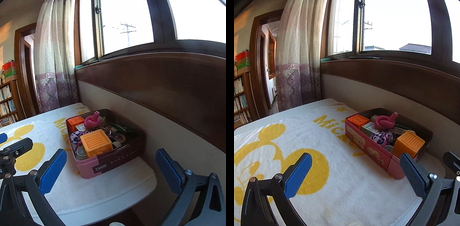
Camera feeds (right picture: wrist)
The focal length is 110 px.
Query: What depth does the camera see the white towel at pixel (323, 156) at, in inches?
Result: 10.6 inches.
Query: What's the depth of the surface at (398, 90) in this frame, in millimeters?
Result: 322 millimeters.
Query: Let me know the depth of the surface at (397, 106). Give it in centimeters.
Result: 35.2 centimeters.
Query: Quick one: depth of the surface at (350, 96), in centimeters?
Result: 62.3 centimeters.
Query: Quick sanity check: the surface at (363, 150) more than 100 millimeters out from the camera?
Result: Yes.
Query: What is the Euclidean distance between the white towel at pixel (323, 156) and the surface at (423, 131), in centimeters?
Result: 31.3 centimeters.
